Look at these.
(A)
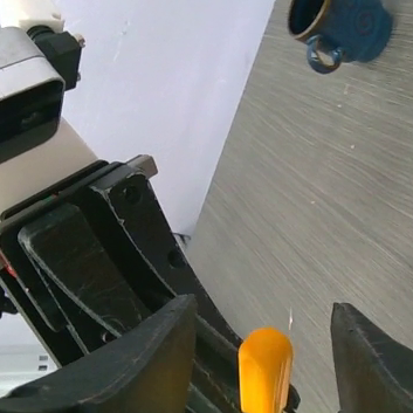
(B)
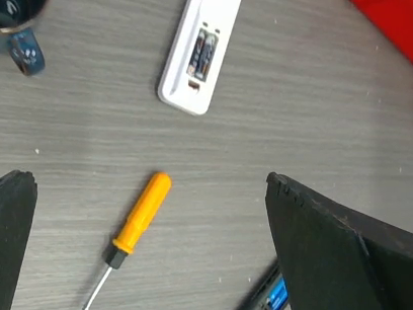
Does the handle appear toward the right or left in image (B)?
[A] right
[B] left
[B]
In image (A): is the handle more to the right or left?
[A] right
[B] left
[A]
